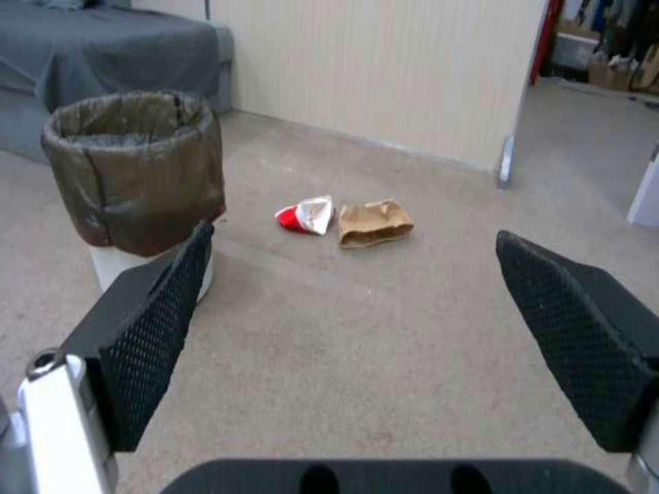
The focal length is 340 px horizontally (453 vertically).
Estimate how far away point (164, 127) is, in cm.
68.1
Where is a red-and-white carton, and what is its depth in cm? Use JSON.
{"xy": [305, 215], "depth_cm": 87.7}
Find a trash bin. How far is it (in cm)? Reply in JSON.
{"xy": [137, 178], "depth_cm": 48.3}
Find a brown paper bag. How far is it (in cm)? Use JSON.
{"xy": [374, 221], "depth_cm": 88.1}
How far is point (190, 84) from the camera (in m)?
1.30
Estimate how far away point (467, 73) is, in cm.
128.0
